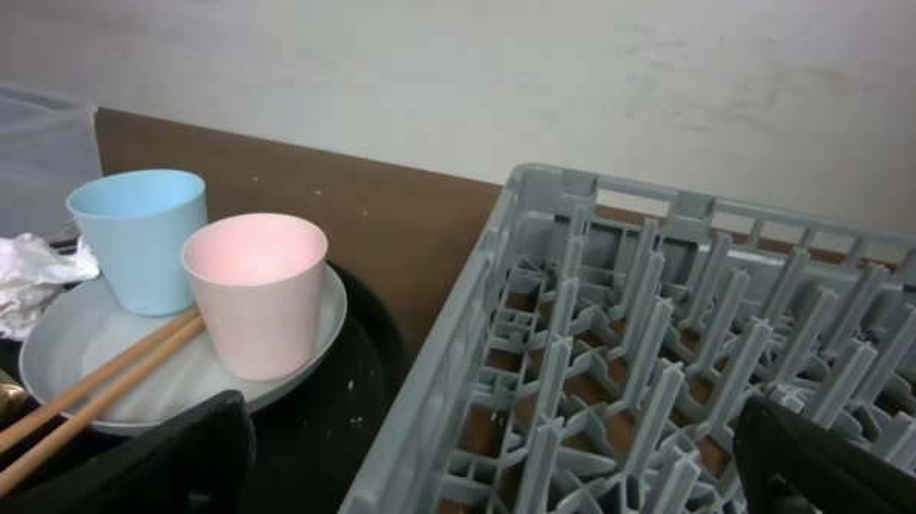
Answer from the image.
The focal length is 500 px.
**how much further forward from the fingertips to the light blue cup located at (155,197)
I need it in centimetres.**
25.9 centimetres

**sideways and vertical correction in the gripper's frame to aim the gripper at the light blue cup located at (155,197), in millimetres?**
Left by 238 millimetres, then down by 50 millimetres

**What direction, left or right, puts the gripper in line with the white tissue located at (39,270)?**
Left

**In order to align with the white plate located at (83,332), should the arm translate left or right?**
Left

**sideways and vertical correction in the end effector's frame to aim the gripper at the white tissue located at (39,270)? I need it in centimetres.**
Left by 29.3 centimetres, then down by 8.2 centimetres

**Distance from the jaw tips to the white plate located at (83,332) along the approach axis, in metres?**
0.193 metres

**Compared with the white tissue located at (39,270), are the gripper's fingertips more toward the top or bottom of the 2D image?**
Bottom

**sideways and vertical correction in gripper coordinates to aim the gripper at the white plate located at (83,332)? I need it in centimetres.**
Left by 26.4 centimetres, then down by 11.9 centimetres

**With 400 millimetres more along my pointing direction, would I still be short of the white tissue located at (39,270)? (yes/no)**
No

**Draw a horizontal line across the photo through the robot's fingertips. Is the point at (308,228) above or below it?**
Above

